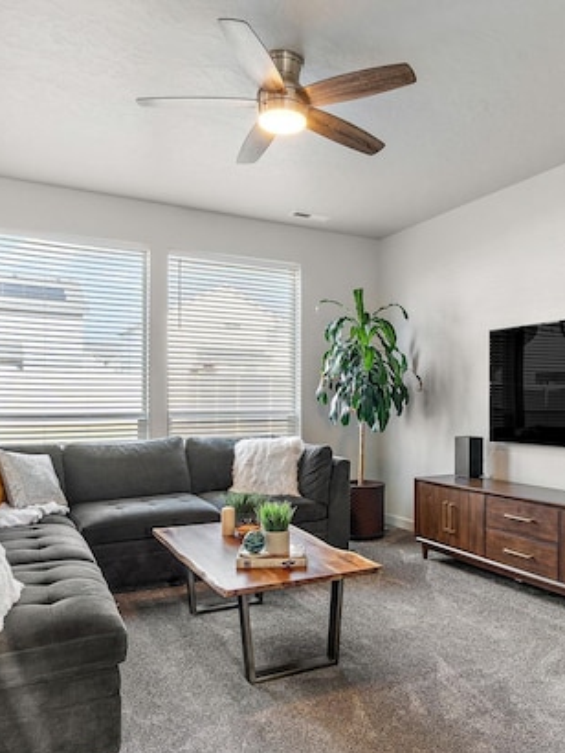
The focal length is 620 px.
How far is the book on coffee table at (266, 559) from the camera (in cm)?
266.4
